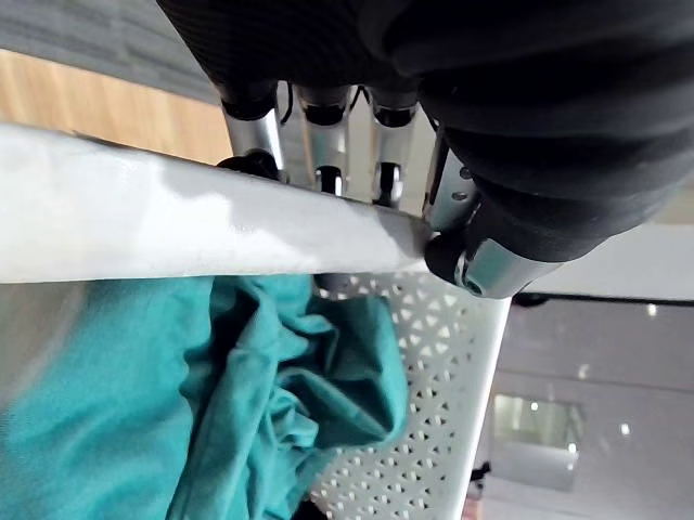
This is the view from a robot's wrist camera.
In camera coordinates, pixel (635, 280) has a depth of 0.41 m.
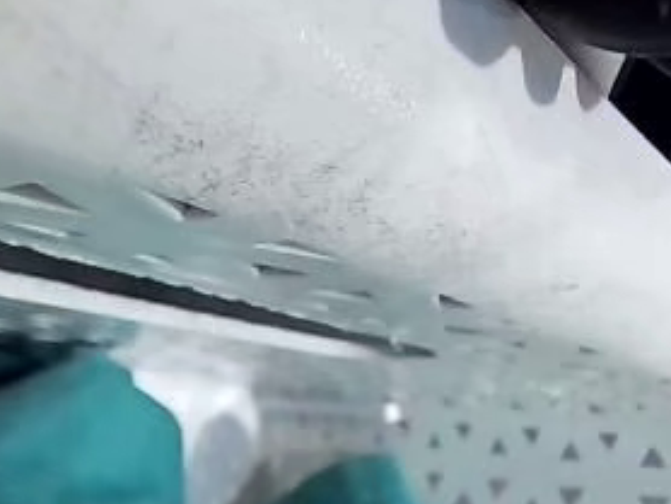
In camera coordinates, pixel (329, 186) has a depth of 0.06 m.
